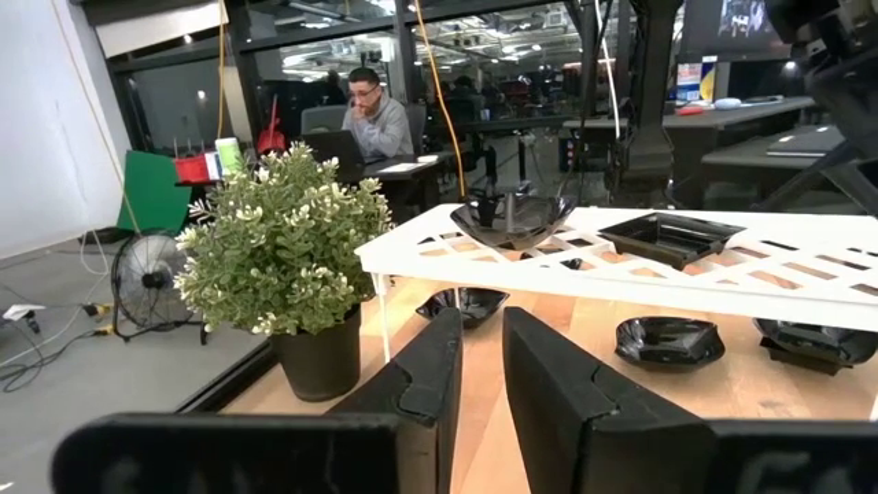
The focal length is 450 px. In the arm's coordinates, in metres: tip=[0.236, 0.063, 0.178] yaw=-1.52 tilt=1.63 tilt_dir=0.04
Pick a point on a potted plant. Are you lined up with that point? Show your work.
Potted plant: at (272, 279)
Going straight down, the gripper lands at: (491, 476)
Offset right in the image ≈ -0.134 m
Offset up in the image ≈ 0.194 m
Image right, in the arm's axes = (cos(yaw), sin(yaw)) = (cos(-1.52), sin(-1.52)) = (0.051, -0.999)
Image up, in the arm's axes = (-sin(yaw), cos(yaw)) = (0.999, 0.051)
Move = offset right * image right + offset up * image up = -0.134 * (0.051, -0.999) + 0.194 * (0.999, 0.051) = (0.187, 0.144) m
Target = tip + move = (0.236, 0.063) + (0.187, 0.144) = (0.423, 0.207) m
Length of the move = sqrt(0.187^2 + 0.144^2) = 0.236 m
Lined up (within 0.02 m)? 0.236 >= 0.02, so no
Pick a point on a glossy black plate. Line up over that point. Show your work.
Glossy black plate: at (663, 343)
Going straight down, the gripper lands at: (491, 476)
Offset right in the image ≈ 0.174 m
Offset up in the image ≈ 0.251 m
Image right, in the arm's axes = (cos(yaw), sin(yaw)) = (cos(-1.52), sin(-1.52)) = (0.051, -0.999)
Image up, in the arm's axes = (-sin(yaw), cos(yaw)) = (0.999, 0.051)
Move = offset right * image right + offset up * image up = 0.174 * (0.051, -0.999) + 0.251 * (0.999, 0.051) = (0.260, -0.161) m
Target = tip + move = (0.236, 0.063) + (0.260, -0.161) = (0.496, -0.098) m
Length of the move = sqrt(0.260^2 + (-0.161)^2) = 0.306 m
Lined up already (within 0.02 m)? 0.306 >= 0.02, so no
